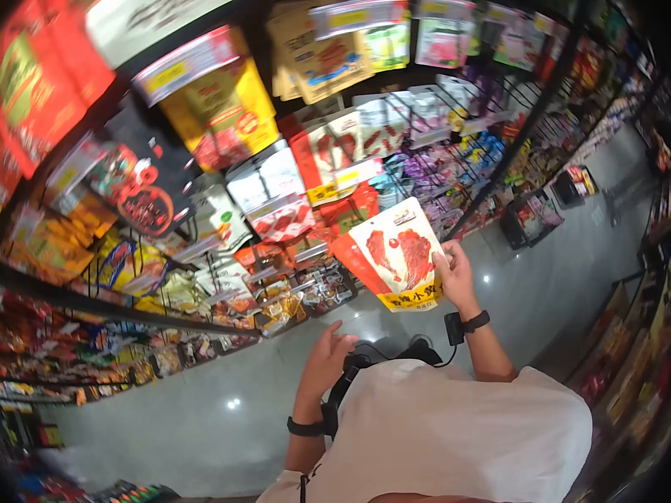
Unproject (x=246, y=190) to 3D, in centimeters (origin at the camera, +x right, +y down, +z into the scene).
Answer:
(-19.8, -13.5, 53.9)

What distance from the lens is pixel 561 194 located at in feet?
4.462

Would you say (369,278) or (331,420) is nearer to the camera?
(331,420)

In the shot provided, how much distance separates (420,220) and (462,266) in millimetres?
122

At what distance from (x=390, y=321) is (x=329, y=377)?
114.3cm

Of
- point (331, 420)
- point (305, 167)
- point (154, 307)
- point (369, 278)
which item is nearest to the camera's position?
point (331, 420)

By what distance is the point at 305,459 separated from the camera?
0.345 meters

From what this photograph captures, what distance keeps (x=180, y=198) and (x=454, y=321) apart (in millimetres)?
553

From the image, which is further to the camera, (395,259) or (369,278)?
(369,278)

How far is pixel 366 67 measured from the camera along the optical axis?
386 mm

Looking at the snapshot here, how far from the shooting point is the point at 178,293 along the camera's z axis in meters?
0.748

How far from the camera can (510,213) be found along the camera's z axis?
53.13 inches

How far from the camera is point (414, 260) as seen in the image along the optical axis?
48.3 centimetres

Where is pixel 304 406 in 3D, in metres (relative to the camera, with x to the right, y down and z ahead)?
(-0.050, 0.259, 0.373)

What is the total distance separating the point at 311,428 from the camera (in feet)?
1.202

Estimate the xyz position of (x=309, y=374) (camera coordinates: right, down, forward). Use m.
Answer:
(-0.043, 0.208, 0.401)

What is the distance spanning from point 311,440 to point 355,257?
0.362 m

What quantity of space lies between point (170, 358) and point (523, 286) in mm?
2306

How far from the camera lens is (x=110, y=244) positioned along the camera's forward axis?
1.641 feet

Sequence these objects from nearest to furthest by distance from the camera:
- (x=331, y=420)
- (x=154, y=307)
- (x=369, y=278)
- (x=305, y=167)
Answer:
(x=331, y=420) → (x=369, y=278) → (x=305, y=167) → (x=154, y=307)

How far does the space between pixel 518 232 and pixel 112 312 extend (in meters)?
2.670

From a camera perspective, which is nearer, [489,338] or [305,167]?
[489,338]

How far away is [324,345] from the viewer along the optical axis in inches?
17.40
